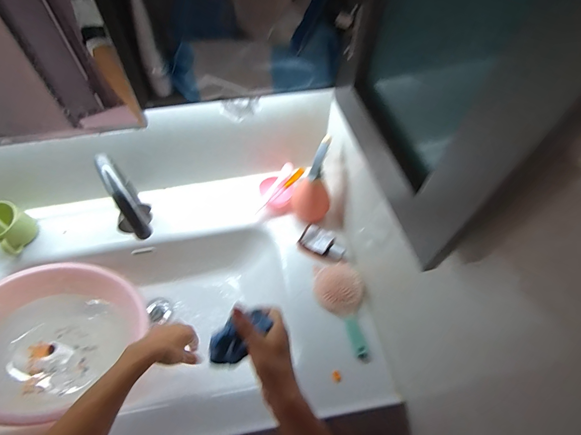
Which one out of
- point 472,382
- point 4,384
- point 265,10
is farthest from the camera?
point 4,384

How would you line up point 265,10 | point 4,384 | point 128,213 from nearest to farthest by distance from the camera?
point 265,10
point 128,213
point 4,384

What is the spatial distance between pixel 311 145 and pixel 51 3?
128.3cm

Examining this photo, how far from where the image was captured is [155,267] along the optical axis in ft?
2.440

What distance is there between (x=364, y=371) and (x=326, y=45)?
51.5 cm

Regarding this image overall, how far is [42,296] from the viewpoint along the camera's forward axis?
659 mm

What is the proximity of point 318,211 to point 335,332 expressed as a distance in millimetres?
237

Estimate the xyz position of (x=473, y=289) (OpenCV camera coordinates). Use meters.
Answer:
(0.317, 0.126, 0.592)

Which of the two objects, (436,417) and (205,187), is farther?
(205,187)

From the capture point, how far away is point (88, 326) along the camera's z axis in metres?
0.701

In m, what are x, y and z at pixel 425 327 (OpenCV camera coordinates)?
(0.239, 0.197, 0.600)

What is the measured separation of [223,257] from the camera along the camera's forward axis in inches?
29.43

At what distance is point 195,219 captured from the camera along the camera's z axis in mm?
735

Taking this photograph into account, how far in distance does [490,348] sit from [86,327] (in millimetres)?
789

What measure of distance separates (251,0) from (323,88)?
153 millimetres

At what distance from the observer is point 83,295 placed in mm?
702

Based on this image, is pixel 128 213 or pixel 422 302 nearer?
pixel 128 213

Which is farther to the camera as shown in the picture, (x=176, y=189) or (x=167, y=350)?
(x=176, y=189)

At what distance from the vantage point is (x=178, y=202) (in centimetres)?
74.5

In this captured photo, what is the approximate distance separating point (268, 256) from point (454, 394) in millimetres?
409

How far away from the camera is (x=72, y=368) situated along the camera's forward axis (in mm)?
654

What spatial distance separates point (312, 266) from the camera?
0.669m

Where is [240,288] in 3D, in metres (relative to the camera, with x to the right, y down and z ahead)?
(-0.116, 0.161, 0.734)
